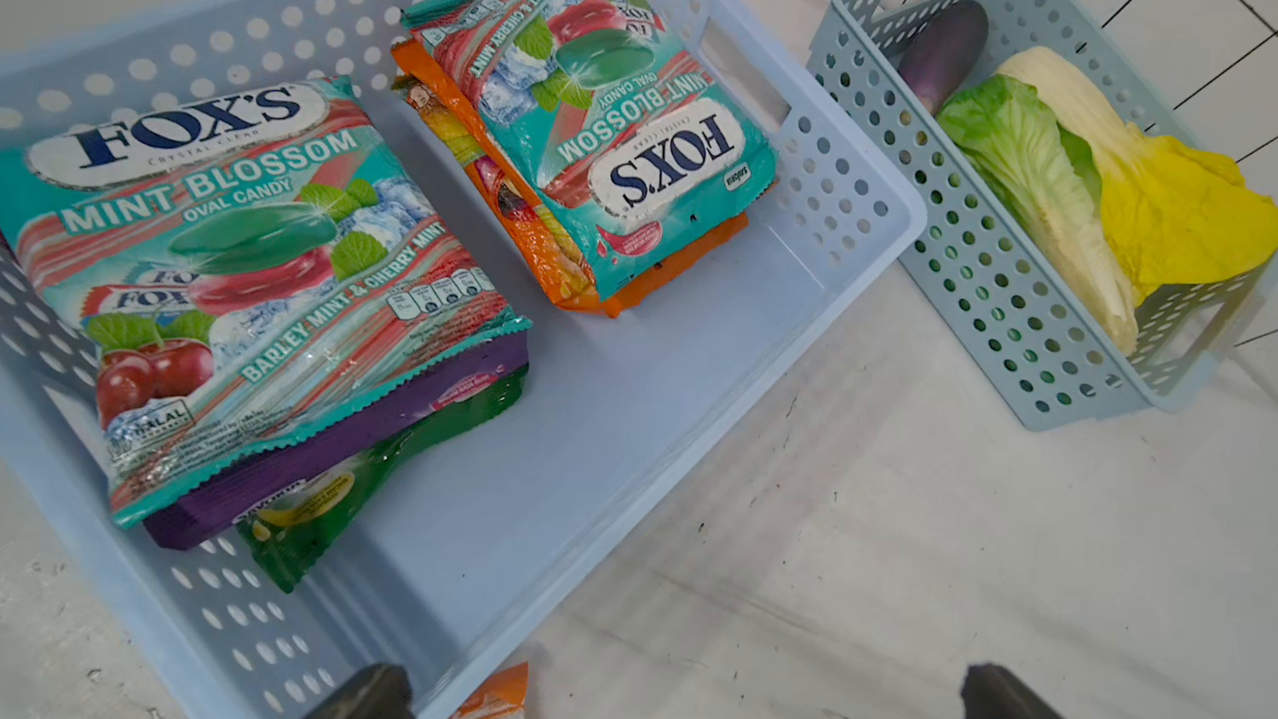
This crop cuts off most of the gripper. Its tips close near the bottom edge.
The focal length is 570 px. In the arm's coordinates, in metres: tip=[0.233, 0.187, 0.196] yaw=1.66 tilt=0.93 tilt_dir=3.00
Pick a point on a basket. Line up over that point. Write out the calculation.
Basket: at (489, 524)
Spot straight below the gripper: (565, 668)
Gap right in the image ≈ -0.041 m
Gap up in the image ≈ 0.056 m
Image right, in the arm's axes = (cos(yaw), sin(yaw)) = (cos(1.66), sin(1.66)) = (-0.089, 0.996)
Image up, in the arm's axes = (-sin(yaw), cos(yaw)) = (-0.996, -0.089)
Move = gap right × image right + gap up × image up = -0.041 × (-0.089, 0.996) + 0.056 × (-0.996, -0.089) = (-0.052, -0.046) m
Goal = tip + move = (0.233, 0.187) + (-0.052, -0.046) = (0.181, 0.141) m
Length of the move = √((-0.052)² + (-0.046)²) = 0.069 m
Lined up already (within 0.02 m)? 0.069 ≥ 0.02, so no
